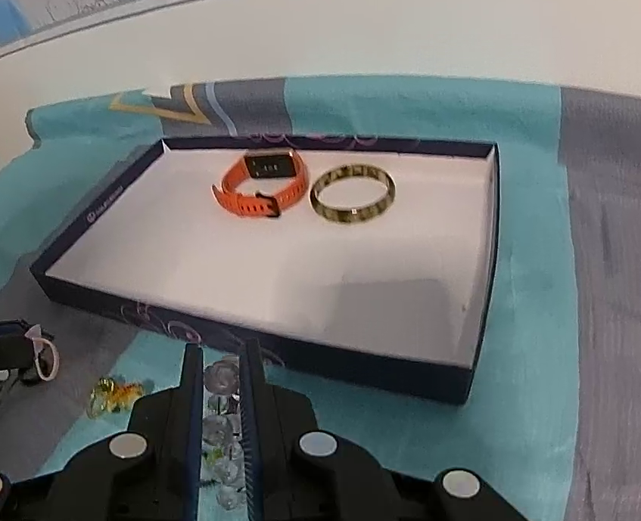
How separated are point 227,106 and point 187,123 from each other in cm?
6.4

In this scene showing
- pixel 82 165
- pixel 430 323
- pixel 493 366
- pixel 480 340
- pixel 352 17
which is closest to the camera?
pixel 480 340

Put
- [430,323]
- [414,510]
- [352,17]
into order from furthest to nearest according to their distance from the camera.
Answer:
[352,17] → [430,323] → [414,510]

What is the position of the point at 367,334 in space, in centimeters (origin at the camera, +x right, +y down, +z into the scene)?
(2.6, 4.0, 24.8)

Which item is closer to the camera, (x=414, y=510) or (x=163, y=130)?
(x=414, y=510)

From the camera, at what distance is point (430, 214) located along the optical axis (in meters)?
0.310

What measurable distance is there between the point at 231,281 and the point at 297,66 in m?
0.241

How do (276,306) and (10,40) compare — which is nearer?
(276,306)

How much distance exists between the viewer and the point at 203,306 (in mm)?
280

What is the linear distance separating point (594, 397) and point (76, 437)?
27.2 centimetres

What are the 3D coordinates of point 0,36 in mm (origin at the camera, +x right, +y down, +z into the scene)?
(-461, -341, 509)

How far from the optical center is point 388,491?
0.067 meters

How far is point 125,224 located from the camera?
0.358m

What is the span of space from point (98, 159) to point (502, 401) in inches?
18.92

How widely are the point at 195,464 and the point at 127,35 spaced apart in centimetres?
51.7

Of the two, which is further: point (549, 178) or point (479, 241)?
point (549, 178)

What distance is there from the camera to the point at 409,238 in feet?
0.970

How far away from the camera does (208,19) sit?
0.410 meters

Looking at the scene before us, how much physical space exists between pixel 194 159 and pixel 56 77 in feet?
1.063

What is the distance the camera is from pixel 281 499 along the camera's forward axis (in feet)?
0.220

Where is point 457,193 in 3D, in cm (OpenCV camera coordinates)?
(10.0, -4.7, 32.2)

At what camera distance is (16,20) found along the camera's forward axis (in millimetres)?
478

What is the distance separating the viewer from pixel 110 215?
13.92 inches
